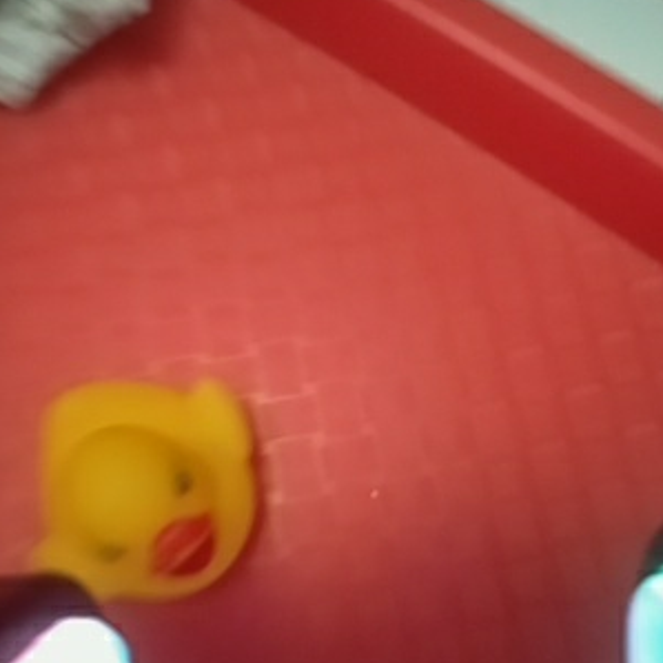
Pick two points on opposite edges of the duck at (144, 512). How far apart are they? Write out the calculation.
True span: about 3.1 cm
Opposite edges: (142, 383), (146, 598)
Span in the image = sqrt((146 - 142)^2 + (598 - 383)^2) = 215 px
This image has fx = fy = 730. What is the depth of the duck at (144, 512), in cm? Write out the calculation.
Distance from the camera = focal length * true span / span in the image = 730 * 3.1 / 215 = 10.5 cm
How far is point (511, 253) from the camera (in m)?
0.13
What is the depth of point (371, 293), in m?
0.13
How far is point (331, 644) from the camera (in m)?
0.11
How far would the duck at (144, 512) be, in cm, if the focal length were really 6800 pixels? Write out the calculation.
Distance from the camera = focal length * true span / span in the image = 6800 * 3.1 / 215 = 98.0 cm
